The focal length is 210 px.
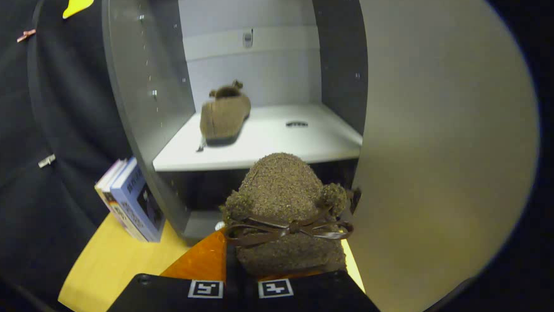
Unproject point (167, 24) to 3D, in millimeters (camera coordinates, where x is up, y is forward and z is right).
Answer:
(324, 311, -223)

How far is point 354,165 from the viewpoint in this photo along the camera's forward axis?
0.340 metres

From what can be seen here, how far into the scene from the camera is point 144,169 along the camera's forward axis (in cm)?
26.7

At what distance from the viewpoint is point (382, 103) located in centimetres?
22.4

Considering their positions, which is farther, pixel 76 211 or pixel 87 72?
pixel 76 211

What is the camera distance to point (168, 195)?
1.069ft

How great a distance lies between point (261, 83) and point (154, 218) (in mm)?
513

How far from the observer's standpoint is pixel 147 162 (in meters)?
0.269

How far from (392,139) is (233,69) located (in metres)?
0.409

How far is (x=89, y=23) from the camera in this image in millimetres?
349

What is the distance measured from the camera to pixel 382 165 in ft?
0.821

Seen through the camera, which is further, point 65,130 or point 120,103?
point 65,130

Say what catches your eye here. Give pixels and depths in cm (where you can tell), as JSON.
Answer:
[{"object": "bench", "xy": [111, 265], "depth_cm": 35.6}, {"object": "cabinet shelf", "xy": [300, 142], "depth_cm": 32.8}, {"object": "fuzzy brown shoe", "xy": [285, 214]}, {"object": "door", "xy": [439, 126]}, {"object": "open shoe cabinet", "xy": [137, 63], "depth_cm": 23.1}]

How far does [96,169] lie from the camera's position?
1.939ft

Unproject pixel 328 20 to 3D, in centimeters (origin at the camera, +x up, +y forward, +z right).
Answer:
(31.7, 33.5, 12.3)

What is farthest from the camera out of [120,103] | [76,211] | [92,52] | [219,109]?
[76,211]

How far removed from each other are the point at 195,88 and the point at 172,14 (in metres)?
0.235

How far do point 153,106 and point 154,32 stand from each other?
175 mm
